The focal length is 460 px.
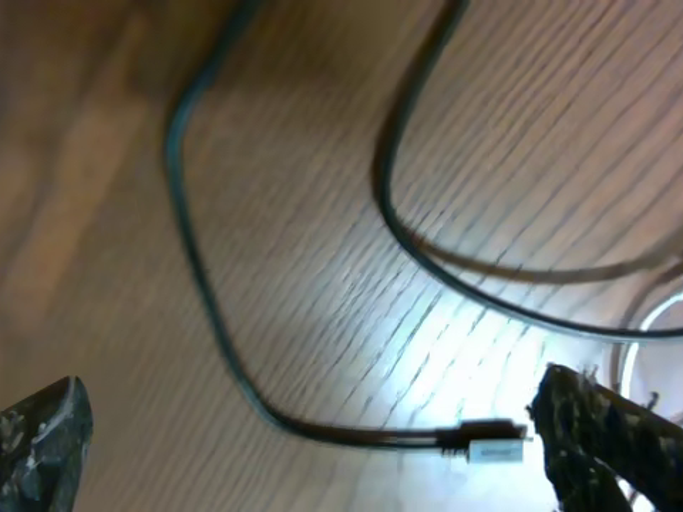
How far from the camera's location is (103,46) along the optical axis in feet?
0.433

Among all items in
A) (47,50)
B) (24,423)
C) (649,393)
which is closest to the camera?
(24,423)

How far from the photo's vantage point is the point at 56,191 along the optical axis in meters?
0.146

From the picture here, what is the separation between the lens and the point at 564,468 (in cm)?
9.1

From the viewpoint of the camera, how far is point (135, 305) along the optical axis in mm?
162

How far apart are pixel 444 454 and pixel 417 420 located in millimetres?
21

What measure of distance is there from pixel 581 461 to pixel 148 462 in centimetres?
16.7

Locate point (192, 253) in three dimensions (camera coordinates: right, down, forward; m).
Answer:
(-0.052, -0.001, 0.156)

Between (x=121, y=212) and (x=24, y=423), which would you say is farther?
(x=121, y=212)

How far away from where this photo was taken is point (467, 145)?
0.150m

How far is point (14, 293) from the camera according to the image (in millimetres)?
157

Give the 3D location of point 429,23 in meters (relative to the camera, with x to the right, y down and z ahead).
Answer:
(0.025, -0.068, 0.137)

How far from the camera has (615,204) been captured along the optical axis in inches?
6.29

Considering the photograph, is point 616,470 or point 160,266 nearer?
point 616,470

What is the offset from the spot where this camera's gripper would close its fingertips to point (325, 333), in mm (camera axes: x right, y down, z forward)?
(2, -6, 76)

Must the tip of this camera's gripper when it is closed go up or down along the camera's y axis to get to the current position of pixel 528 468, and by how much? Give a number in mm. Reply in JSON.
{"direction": "down", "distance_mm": 53}

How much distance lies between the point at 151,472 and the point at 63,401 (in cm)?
12.6

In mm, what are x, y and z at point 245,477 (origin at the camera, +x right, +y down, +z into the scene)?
(-41, 93, 192)

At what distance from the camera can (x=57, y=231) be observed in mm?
150

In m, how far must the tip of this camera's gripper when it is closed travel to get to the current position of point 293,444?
0.102

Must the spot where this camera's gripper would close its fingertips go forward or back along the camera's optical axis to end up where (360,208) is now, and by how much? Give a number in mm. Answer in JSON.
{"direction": "forward", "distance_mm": 60}

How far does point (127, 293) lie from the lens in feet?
0.525

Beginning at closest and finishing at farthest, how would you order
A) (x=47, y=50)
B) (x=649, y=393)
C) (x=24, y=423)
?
(x=24, y=423), (x=47, y=50), (x=649, y=393)

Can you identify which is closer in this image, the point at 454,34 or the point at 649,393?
the point at 454,34

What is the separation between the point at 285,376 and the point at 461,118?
4.34 inches

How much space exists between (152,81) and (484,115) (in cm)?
10.3

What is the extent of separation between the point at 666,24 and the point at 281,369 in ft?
0.539
